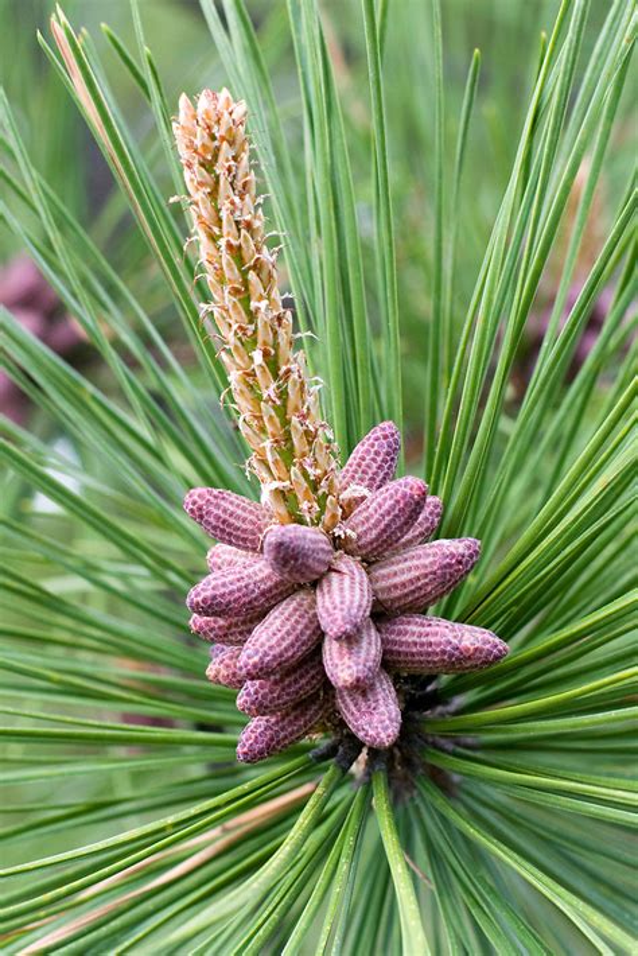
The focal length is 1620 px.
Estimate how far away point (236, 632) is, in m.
0.34
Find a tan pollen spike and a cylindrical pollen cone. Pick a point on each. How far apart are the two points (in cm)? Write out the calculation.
Tan pollen spike: pixel (255, 315), depth ≈ 31.0 cm
Cylindrical pollen cone: pixel (436, 645), depth ≈ 32.4 cm
Gap across the image ≈ 7.4 cm
Depth gap = 32.4 - 31.0 = 1.4 cm
Straight-line distance = sqrt(gap across the image^2 + depth gap^2) = sqrt(7.4^2 + 1.4^2) = 7.5 cm
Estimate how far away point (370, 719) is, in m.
0.32
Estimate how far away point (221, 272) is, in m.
0.31
